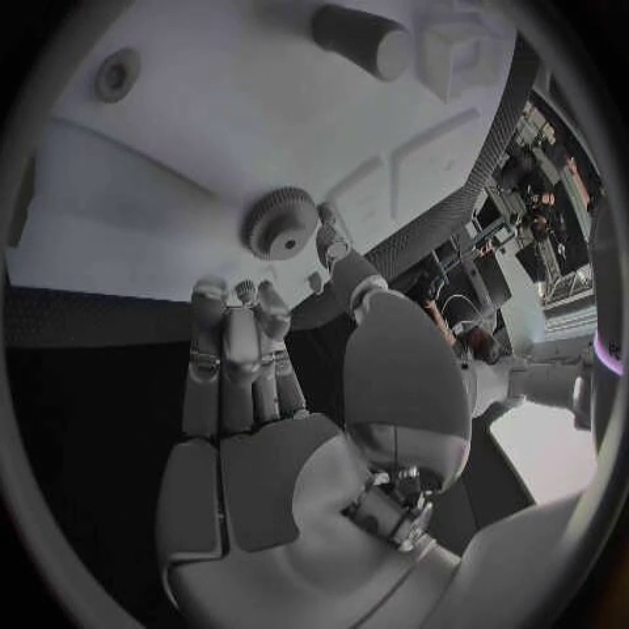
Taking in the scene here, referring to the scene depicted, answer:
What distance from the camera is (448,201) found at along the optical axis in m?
0.239

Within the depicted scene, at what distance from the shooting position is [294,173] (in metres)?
0.102

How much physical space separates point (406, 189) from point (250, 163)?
0.169 m

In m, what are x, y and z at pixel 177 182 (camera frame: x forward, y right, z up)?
(0.069, -0.070, 0.056)

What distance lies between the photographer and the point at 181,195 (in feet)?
0.248

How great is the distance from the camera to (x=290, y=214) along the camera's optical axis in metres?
0.117

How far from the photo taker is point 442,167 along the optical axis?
5.52 inches

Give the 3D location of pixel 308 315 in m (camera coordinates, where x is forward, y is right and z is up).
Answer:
(0.480, -0.001, -0.002)

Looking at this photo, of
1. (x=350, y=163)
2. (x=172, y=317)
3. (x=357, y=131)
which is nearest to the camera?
(x=357, y=131)

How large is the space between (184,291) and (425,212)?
1.162 feet

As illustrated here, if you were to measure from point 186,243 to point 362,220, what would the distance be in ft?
0.556

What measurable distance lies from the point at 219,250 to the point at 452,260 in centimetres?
132.5

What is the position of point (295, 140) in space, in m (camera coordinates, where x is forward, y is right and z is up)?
(0.081, -0.008, 0.078)

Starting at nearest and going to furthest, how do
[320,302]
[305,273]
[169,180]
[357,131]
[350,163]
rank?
[169,180] < [357,131] < [350,163] < [305,273] < [320,302]

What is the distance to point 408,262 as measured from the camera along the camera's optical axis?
514 millimetres

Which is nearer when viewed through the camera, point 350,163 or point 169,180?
point 169,180

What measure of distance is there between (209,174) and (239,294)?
0.120 metres

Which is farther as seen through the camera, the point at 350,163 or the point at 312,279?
the point at 312,279

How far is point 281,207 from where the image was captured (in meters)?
0.111

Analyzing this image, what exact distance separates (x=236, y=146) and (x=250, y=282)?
0.131 meters

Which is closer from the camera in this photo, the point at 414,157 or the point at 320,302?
the point at 414,157

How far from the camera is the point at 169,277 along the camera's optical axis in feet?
0.393

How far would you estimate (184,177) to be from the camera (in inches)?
2.69
